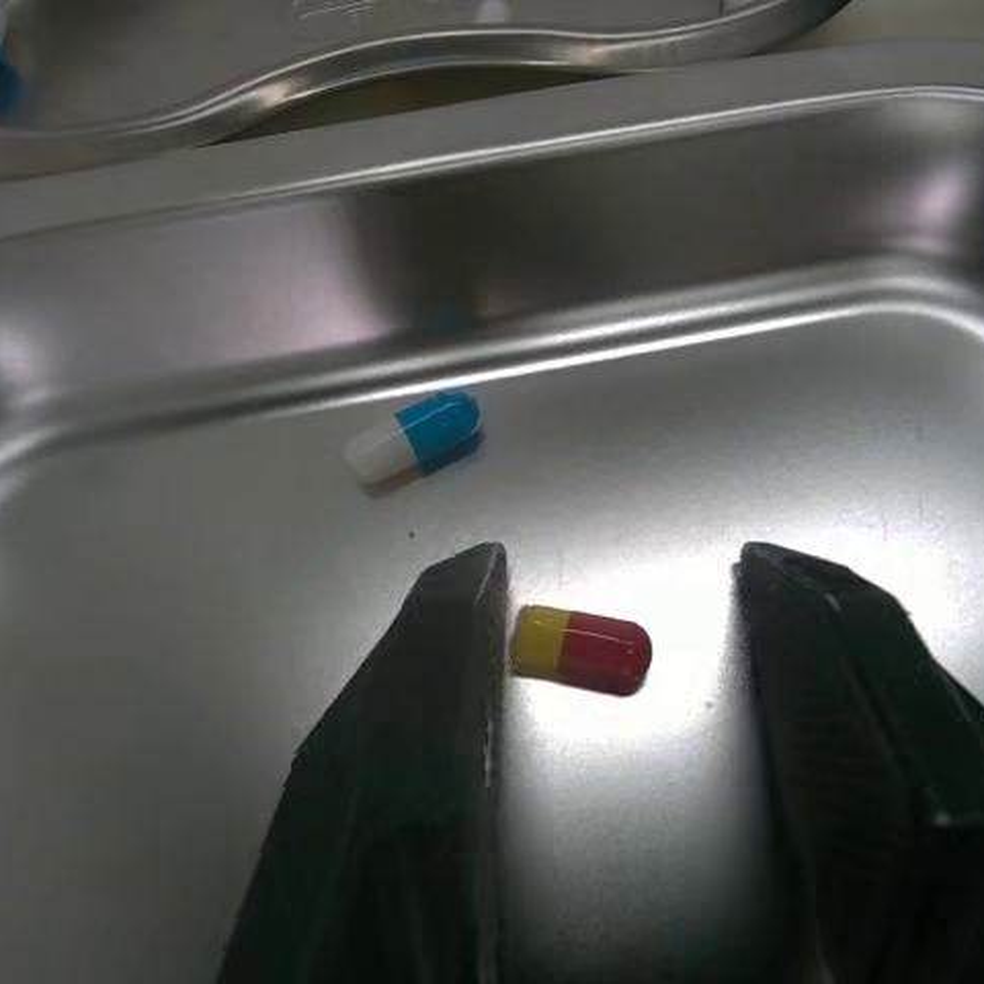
Quick one: in the image, is the blue-white capsule seen at (413,433) right of the red-yellow capsule seen at (583,648) or left of it?
[A] right
[B] left
=> B
Does the blue-white capsule seen at (413,433) need to move down or up in the image so that it reaches the red-yellow capsule seen at (583,648)?
[A] down
[B] up
=> A
